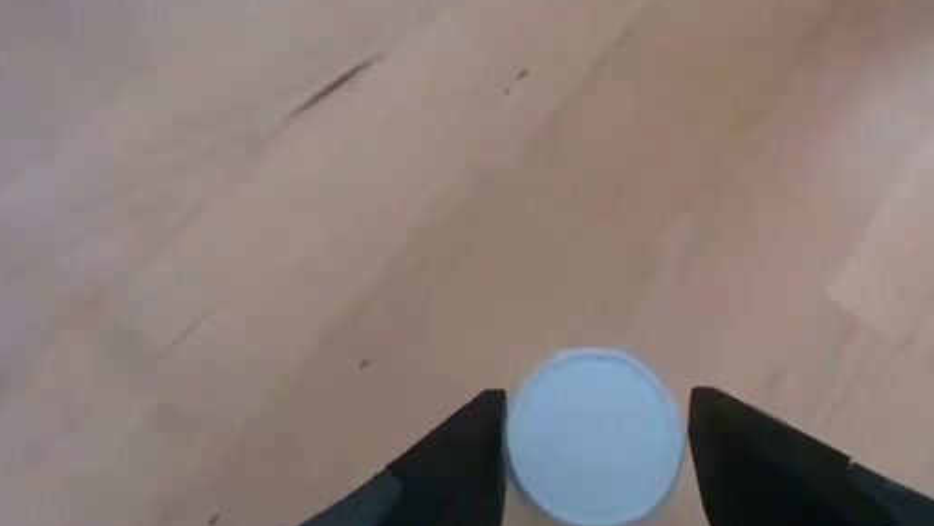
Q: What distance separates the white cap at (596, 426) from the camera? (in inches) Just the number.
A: 3.4
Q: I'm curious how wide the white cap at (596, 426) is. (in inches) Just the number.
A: 1.0
